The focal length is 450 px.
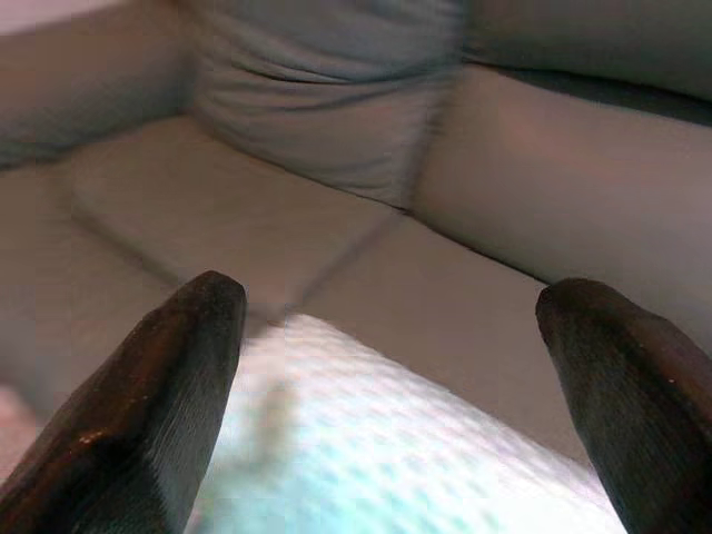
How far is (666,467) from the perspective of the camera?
6.4 centimetres

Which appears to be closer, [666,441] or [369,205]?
[666,441]

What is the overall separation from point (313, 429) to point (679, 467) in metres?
0.30

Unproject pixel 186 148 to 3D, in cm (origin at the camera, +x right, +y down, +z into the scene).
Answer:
(-33.8, -22.4, 89.6)

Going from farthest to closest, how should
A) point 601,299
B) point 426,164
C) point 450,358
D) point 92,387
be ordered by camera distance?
point 426,164 → point 450,358 → point 601,299 → point 92,387

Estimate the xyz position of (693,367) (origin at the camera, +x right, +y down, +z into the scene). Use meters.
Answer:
(0.048, 0.015, 0.065)

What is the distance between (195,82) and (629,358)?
3.183 feet

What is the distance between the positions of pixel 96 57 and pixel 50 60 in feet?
0.25

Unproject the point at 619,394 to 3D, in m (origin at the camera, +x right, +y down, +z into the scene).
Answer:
(0.042, 0.021, 0.074)

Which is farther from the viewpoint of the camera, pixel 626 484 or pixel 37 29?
pixel 37 29

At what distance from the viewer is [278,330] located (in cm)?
46.6

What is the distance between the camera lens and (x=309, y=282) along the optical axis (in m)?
0.64

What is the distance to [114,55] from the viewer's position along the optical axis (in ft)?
2.93

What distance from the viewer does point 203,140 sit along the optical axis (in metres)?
0.92

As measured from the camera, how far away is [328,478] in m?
0.31

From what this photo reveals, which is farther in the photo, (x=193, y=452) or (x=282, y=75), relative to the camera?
(x=282, y=75)

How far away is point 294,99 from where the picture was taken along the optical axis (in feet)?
2.63

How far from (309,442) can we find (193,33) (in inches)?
32.55

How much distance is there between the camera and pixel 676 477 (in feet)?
0.20

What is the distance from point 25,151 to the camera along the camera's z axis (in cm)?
84.3

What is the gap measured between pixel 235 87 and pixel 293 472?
28.53 inches

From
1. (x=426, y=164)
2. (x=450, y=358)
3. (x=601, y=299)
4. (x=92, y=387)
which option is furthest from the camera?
(x=426, y=164)

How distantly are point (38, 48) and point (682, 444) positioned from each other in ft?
3.63
